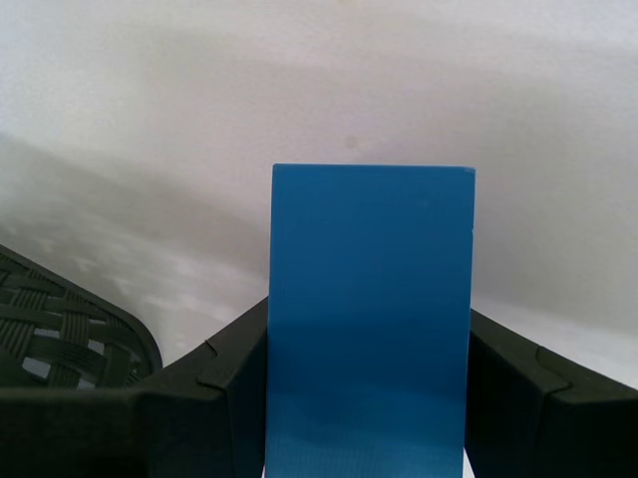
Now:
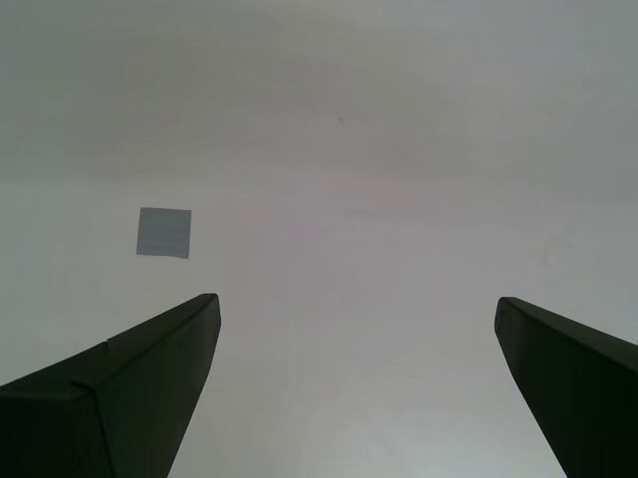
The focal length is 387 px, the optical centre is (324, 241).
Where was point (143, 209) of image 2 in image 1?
out of view
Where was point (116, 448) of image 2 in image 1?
on the gripper
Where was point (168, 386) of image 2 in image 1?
on the gripper
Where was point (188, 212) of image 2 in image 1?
out of view
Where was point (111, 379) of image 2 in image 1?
on the gripper
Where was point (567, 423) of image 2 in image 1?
on the gripper
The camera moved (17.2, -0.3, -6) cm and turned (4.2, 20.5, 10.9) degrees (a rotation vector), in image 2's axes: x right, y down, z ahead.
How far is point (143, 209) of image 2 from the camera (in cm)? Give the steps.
Same point in image 1: out of view, so can't triangulate
Depth by eye ≈ 19.2 cm
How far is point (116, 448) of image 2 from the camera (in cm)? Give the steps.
Same point in image 1: it moves with the camera, so can't triangulate
Depth by eye ≈ 6.3 cm
